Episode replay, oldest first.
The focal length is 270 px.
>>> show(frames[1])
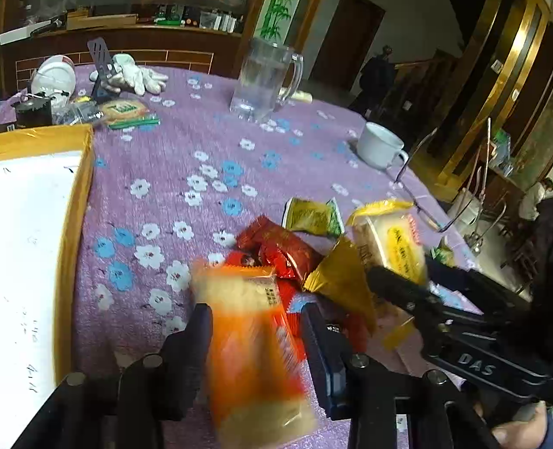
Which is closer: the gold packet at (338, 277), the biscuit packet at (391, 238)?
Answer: the biscuit packet
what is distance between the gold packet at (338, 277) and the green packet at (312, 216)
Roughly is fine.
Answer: 3 inches
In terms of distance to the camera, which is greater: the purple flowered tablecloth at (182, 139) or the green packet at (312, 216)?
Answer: the purple flowered tablecloth
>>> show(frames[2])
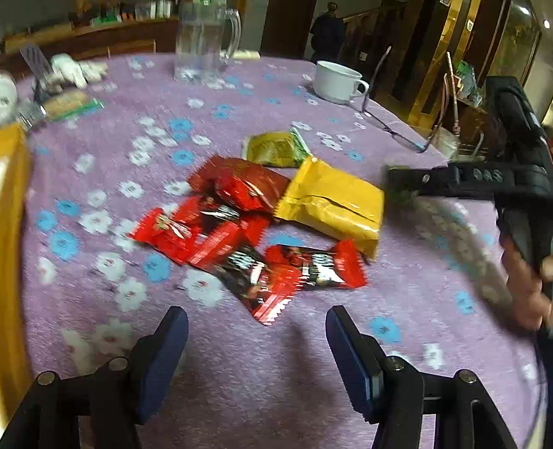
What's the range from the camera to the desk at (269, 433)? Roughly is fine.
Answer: 4 inches
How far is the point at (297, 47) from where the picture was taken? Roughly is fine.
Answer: 154 inches
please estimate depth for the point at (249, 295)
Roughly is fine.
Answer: 6 inches
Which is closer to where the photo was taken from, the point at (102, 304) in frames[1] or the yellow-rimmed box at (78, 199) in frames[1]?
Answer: the point at (102, 304) in frames[1]
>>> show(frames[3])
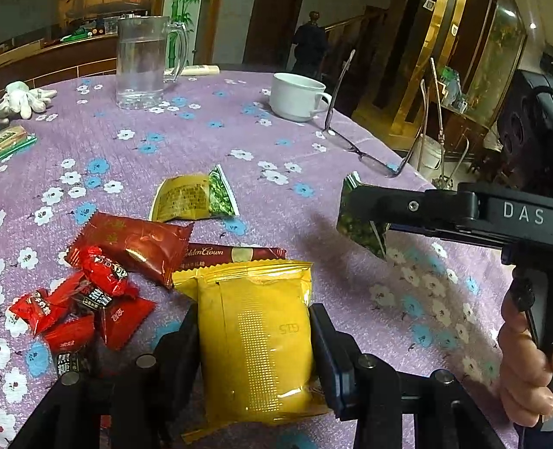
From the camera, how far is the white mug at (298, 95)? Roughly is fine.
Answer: 15 inches
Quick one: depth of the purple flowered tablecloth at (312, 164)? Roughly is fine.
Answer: 12 inches
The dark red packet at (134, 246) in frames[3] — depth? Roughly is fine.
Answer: 5 inches
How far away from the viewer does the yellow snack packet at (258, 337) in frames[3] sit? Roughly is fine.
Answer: 4 inches
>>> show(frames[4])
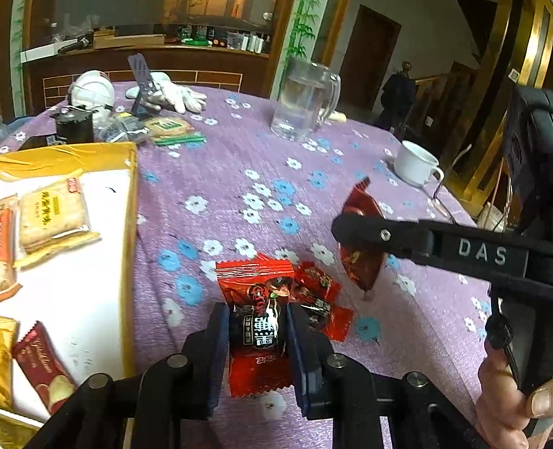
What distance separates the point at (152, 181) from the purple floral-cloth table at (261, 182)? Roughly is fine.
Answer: 5 inches
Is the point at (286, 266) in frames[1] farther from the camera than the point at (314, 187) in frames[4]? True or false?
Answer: false
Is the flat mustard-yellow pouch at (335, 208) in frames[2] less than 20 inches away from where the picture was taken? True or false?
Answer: true
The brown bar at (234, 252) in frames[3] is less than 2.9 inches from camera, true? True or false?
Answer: false
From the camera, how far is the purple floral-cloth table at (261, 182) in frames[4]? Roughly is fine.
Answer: 13 inches
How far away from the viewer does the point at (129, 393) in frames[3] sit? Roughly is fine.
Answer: 2 inches
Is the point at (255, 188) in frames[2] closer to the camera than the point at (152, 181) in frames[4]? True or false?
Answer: true
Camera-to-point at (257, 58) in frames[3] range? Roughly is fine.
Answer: 153 inches
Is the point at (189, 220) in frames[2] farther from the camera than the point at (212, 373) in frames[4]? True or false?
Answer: true
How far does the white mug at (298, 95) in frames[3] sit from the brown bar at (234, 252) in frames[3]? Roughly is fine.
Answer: 12 inches
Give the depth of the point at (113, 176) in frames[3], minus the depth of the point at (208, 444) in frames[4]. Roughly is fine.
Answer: 4 inches
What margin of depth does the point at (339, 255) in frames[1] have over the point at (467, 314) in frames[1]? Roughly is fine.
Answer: 4 inches
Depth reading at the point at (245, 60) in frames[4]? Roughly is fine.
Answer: 40 inches
